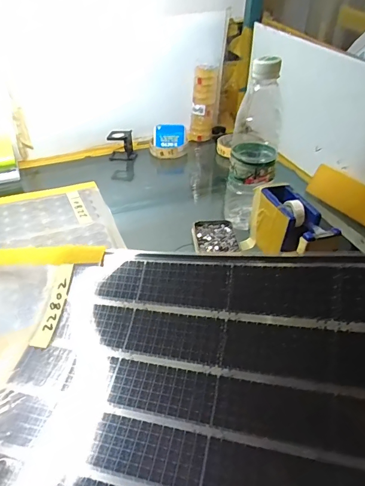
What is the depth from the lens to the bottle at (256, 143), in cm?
51.0
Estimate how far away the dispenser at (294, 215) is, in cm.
48.6
